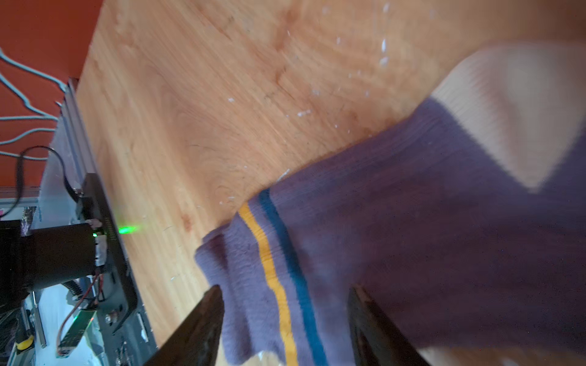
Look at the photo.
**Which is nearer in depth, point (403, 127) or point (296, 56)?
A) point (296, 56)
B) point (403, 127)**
B

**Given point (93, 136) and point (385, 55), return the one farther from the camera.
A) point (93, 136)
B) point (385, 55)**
A

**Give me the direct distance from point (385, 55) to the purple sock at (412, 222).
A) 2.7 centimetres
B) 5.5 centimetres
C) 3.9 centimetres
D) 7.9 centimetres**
D

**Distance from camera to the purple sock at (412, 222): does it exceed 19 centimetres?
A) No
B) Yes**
A

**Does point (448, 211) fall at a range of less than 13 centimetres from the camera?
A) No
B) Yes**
B

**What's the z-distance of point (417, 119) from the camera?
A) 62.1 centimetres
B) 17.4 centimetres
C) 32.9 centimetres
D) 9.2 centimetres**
D

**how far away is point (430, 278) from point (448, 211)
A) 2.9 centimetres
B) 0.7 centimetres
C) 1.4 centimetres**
A

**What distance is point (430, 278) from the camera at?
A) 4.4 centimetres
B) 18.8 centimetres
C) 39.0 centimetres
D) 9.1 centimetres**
D

